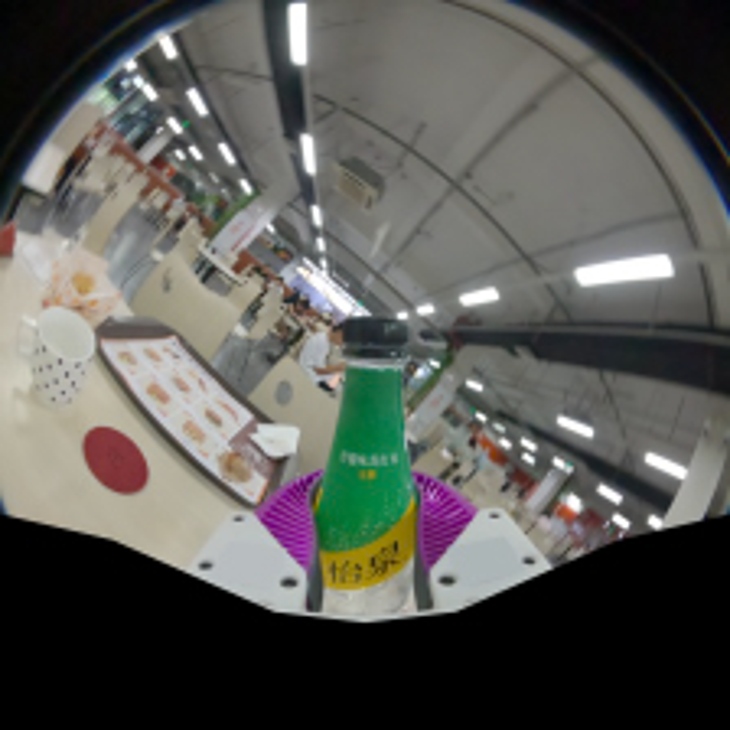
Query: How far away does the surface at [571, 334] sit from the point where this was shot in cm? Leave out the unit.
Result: 334
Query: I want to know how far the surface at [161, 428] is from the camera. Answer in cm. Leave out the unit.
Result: 30
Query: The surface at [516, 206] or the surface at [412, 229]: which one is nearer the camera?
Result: surface at [516, 206]
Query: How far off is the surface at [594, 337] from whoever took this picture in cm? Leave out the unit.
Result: 290
